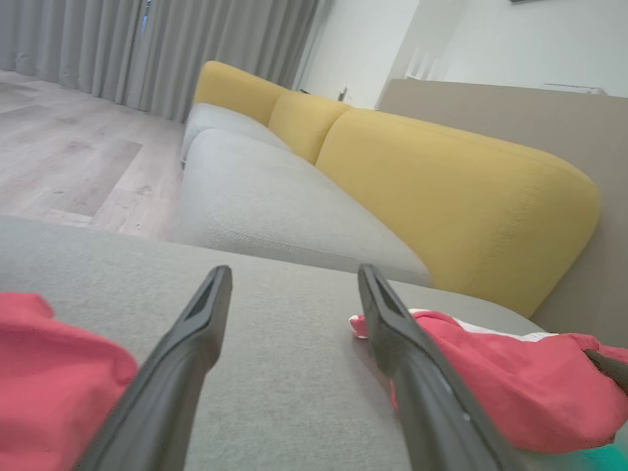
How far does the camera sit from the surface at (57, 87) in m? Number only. 2.59
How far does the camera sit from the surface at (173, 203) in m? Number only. 1.38
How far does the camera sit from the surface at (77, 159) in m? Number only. 1.39
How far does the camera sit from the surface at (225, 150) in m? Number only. 1.04
